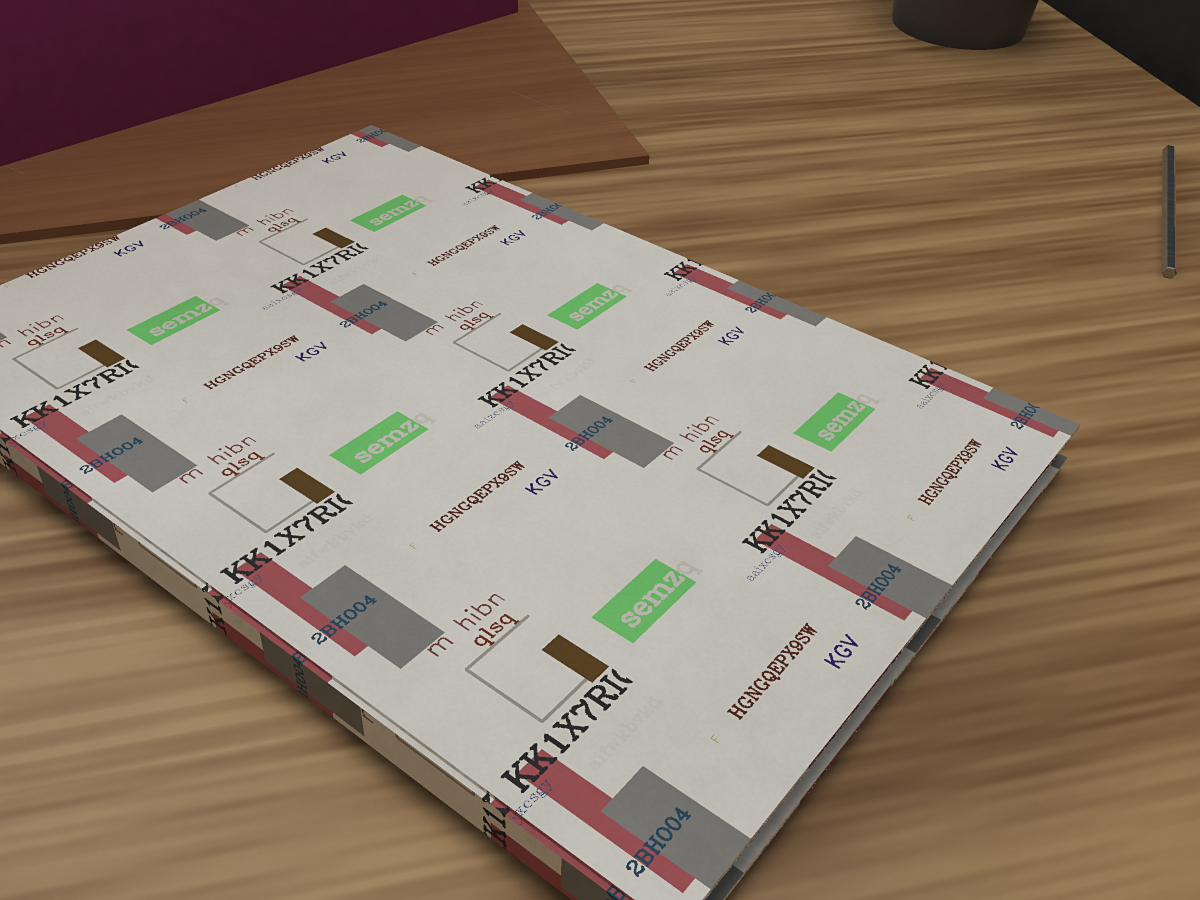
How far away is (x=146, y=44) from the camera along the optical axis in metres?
0.36

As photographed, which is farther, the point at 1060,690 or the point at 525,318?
the point at 525,318

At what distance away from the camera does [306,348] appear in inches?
10.43

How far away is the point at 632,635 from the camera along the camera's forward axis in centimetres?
20.4

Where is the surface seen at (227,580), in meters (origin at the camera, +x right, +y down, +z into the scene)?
(-0.065, 0.023, 0.211)

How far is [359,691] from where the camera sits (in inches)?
7.60

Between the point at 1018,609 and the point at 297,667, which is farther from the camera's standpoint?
the point at 1018,609

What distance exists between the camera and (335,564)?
214mm

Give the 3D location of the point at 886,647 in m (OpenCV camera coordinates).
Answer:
(0.049, 0.033, 0.204)

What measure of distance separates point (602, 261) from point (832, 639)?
12.8 cm

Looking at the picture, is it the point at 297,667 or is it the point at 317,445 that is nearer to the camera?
the point at 297,667

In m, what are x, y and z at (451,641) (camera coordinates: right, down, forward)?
(-0.025, 0.032, 0.202)

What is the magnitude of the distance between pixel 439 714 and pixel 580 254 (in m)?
0.14

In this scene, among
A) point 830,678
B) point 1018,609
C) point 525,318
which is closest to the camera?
point 830,678

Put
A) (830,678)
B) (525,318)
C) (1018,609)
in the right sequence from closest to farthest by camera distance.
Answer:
1. (830,678)
2. (1018,609)
3. (525,318)

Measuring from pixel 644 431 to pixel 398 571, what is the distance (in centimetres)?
6.1

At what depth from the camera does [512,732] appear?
188 millimetres

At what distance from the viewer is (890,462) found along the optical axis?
9.51 inches

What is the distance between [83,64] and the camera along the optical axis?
34.9 centimetres

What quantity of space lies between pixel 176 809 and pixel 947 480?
0.15m

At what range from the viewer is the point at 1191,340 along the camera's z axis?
0.30 m

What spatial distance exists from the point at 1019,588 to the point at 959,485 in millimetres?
23

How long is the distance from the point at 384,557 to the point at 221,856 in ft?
0.19
